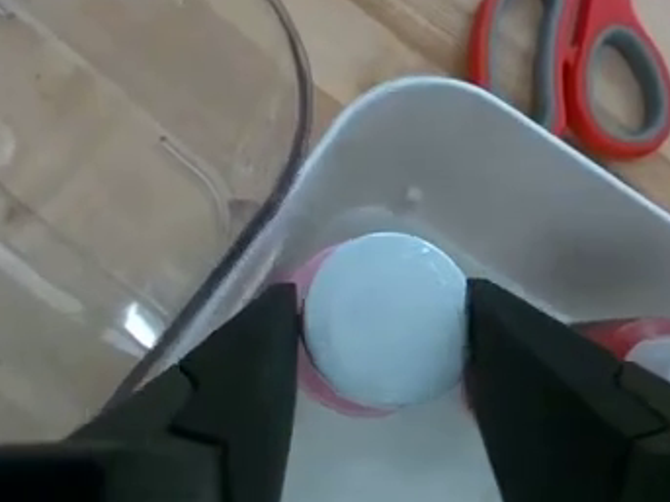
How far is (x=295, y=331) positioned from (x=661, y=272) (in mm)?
94

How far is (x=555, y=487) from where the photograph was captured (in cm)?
7.4

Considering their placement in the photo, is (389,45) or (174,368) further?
(389,45)

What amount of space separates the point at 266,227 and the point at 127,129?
0.339 feet

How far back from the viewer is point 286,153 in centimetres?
20.7

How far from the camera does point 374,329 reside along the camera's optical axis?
10.3cm

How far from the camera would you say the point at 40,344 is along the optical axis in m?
0.191

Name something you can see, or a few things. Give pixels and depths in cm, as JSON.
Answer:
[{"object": "white bin", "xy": [491, 155], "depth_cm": 14.4}]

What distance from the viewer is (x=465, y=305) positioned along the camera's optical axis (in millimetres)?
104

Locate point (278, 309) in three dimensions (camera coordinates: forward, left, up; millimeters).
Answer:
(94, 8, -8)

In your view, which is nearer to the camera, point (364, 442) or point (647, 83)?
point (364, 442)

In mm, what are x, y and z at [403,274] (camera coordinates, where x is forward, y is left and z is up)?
(105, -11, -4)

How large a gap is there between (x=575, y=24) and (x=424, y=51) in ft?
0.182

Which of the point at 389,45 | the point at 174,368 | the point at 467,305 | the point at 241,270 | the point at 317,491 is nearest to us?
the point at 174,368

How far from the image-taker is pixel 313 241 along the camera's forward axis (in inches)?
7.86

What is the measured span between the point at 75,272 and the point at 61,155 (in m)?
0.038

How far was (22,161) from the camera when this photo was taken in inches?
7.75

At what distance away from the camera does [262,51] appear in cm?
21.0
